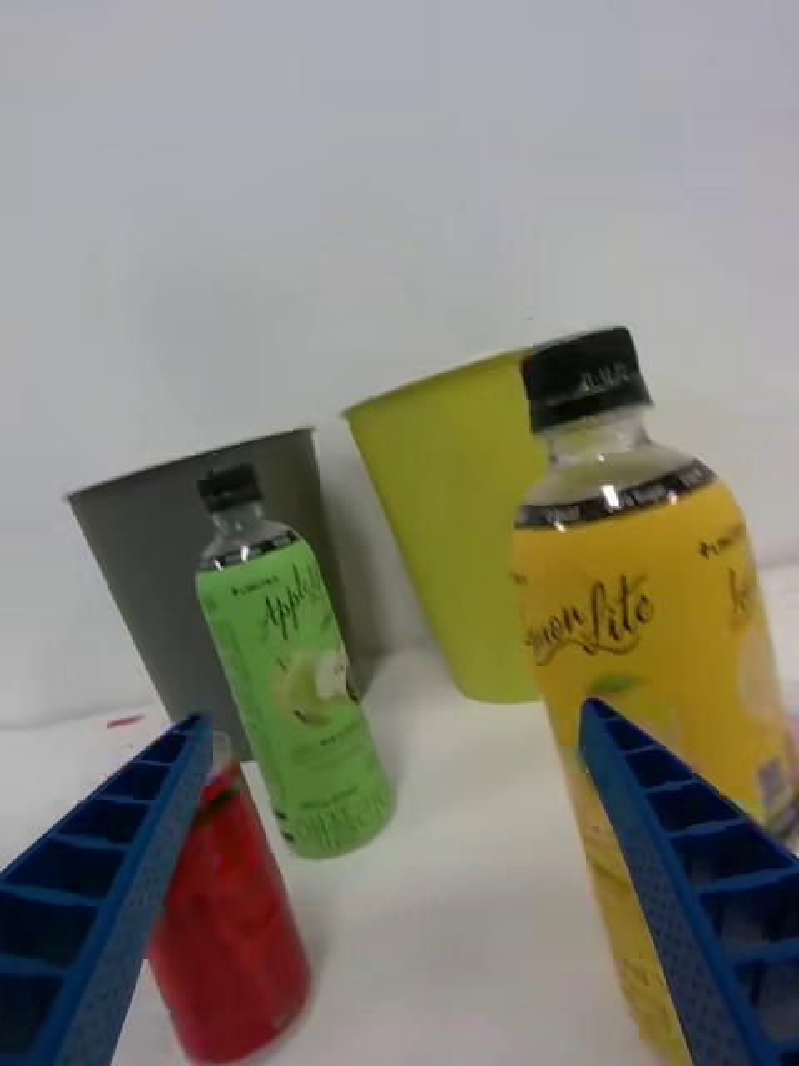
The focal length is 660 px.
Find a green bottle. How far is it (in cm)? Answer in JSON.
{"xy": [270, 617], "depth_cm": 31.8}
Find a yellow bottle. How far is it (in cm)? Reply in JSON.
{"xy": [636, 575], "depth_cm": 15.3}
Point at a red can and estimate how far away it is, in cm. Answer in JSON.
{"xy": [228, 956], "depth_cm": 22.6}
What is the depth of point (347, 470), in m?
0.606
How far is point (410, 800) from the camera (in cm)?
37.2
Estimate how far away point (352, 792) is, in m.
0.338
